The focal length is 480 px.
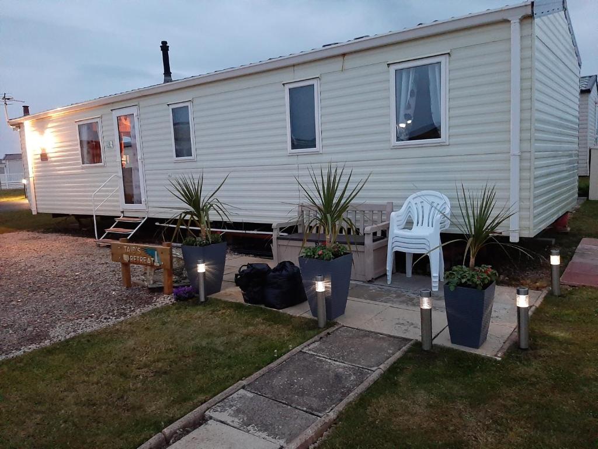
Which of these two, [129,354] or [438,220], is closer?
[129,354]

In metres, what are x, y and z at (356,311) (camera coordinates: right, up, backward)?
(0.54, -0.82, -4.47)

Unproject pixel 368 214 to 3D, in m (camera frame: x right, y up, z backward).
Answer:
(0.91, 0.13, -6.19)

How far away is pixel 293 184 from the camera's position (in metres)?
6.88

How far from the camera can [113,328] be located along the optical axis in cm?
429

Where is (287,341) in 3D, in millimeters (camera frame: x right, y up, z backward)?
(-91, -936, -3797)

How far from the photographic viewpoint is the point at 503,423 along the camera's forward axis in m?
2.53

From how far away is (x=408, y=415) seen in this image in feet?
8.66

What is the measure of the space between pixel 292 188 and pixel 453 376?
425cm

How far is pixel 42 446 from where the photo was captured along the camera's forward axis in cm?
252

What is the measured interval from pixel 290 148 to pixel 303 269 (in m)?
2.97

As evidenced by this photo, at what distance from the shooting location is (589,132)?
49.1ft

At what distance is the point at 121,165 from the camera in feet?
30.2

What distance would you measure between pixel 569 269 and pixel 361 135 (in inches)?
115

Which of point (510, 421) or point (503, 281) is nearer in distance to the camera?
point (510, 421)

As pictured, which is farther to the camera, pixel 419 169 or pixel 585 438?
pixel 419 169

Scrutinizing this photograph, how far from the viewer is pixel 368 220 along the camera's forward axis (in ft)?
20.4

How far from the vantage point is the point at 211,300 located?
5.05 meters

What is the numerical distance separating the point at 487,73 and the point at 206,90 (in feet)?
14.5

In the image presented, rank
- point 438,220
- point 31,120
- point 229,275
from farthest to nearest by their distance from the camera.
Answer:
point 31,120 > point 229,275 > point 438,220

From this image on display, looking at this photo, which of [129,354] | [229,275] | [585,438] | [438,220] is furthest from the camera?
[229,275]

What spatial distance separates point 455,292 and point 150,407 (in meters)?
2.19

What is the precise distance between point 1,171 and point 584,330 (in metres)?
55.0
